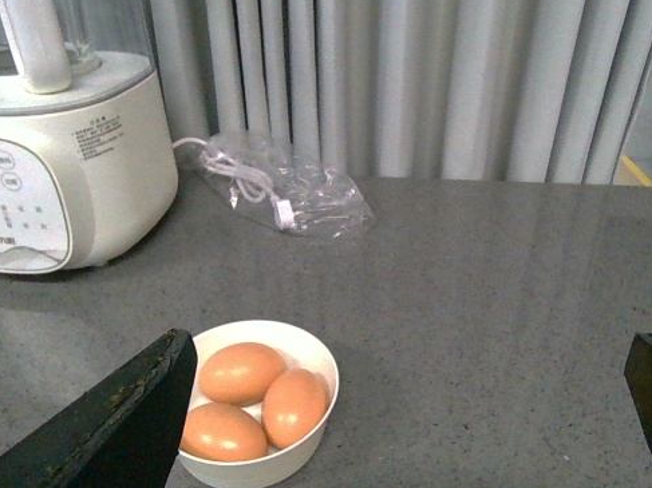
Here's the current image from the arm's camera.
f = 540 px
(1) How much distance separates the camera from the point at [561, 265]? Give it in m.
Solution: 0.54m.
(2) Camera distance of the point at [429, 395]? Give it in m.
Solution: 0.39m.
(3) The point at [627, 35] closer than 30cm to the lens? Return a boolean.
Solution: False
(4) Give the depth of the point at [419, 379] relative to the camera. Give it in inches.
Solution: 16in.
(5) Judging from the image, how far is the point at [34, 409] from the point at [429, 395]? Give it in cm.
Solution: 28cm.
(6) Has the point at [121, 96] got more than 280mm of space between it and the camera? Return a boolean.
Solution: True
